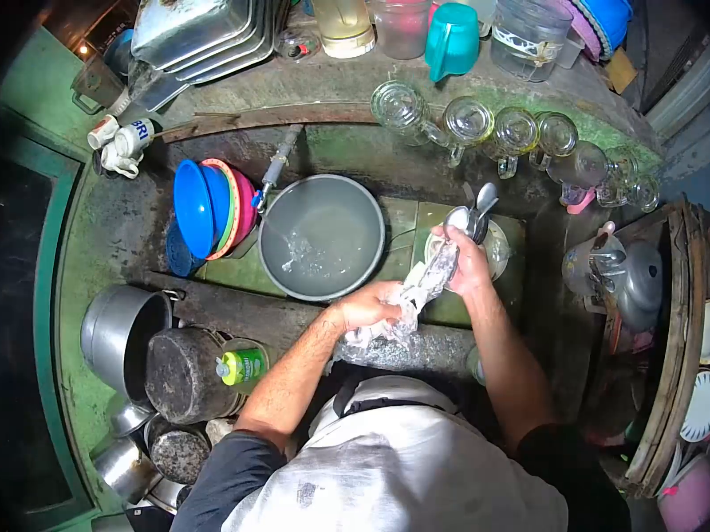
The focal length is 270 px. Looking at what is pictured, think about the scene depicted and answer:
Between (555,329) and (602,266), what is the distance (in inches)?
8.72

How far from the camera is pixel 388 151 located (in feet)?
2.11

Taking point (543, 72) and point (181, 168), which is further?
point (181, 168)

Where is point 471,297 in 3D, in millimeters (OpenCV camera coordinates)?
(193, 51, 420)

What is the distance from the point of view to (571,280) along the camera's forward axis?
1.677 ft

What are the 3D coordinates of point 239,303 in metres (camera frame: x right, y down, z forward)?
(-0.347, 0.109, 0.760)

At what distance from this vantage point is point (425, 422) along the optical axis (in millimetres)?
291

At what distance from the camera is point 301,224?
0.79 m

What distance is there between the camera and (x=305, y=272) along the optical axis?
78.0 cm

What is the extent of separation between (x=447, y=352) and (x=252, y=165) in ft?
2.66

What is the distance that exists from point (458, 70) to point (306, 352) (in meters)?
0.51

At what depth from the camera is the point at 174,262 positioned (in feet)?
3.27

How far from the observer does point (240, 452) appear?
24.5 centimetres

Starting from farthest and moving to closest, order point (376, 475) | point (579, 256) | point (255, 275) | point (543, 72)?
point (255, 275), point (579, 256), point (543, 72), point (376, 475)

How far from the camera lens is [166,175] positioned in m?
0.91

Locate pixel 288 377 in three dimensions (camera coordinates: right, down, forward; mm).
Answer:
(-99, 160, 366)

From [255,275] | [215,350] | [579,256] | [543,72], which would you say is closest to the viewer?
[543,72]

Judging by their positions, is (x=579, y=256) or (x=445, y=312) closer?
(x=579, y=256)

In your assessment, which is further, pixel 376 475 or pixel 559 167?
pixel 559 167

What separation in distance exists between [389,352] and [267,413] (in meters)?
0.39

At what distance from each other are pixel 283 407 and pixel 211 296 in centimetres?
55.6

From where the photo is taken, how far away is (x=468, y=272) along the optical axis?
0.42 metres

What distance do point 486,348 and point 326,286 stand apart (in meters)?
0.49
